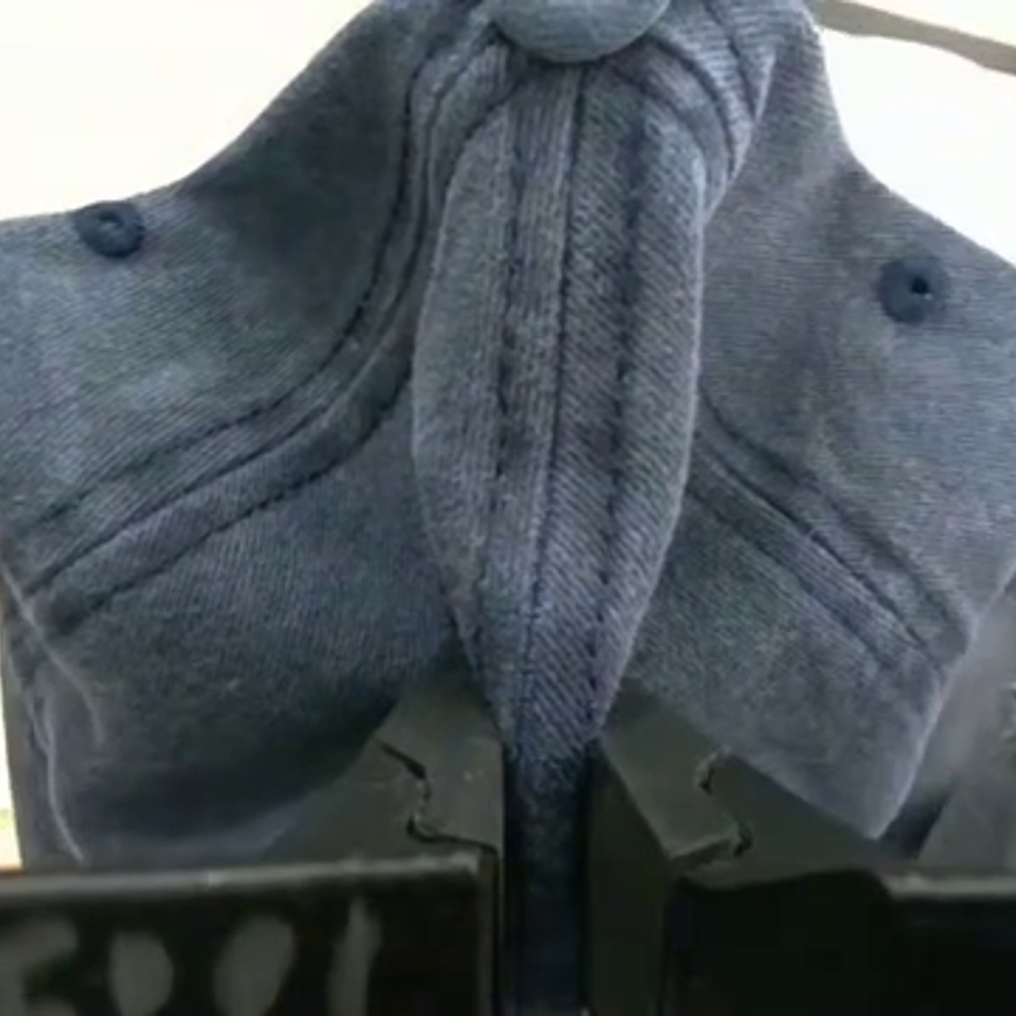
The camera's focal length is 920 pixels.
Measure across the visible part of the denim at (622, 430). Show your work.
Actual span ≈ 14.1 cm
Opposite edges: (10, 730), (989, 252)
Span in pixels = √((989 − 10)² + (730 − 252)²) = 1089 px
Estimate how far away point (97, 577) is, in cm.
10.3
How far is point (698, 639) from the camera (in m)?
0.108
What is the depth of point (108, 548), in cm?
10.4
